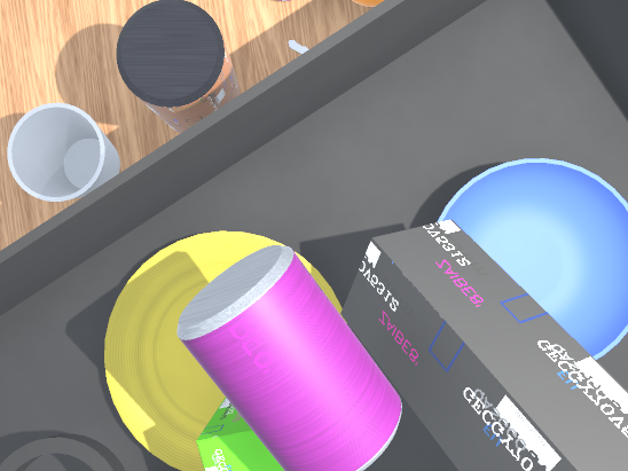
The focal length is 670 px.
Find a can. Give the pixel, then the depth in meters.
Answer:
[177,62], 0.391 meters

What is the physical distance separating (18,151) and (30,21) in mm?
134

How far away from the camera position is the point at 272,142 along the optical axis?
0.512 m

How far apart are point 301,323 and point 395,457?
239mm

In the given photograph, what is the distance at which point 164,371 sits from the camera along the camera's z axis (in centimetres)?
50.4

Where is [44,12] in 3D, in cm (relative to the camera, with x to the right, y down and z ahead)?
(-21.3, -17.7, 50.9)

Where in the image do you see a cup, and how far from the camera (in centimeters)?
[60,152], 49.6 centimeters

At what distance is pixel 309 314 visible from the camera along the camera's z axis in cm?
32.7

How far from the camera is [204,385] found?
0.505 meters

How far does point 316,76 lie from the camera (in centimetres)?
39.1

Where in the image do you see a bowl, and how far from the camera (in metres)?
(560, 243), 0.514 metres

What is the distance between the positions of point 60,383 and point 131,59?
0.264 m

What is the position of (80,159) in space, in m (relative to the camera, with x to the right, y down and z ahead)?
(-0.181, -0.059, 0.506)

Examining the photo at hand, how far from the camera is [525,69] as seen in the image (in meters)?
0.518

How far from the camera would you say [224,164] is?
482 mm

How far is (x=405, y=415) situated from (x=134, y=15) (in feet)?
1.125

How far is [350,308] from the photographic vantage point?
44.3 centimetres
